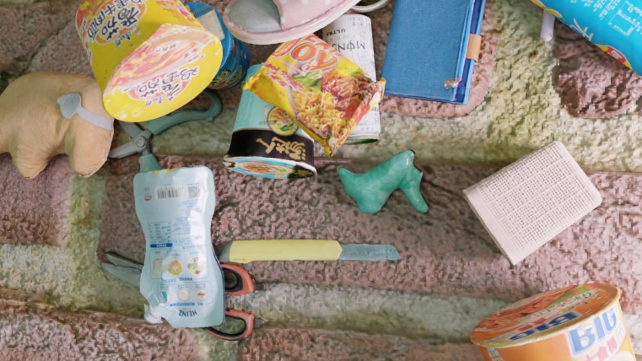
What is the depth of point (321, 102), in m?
0.820
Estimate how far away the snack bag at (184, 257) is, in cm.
92.8
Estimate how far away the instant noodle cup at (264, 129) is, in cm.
89.9
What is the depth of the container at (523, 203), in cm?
81.2
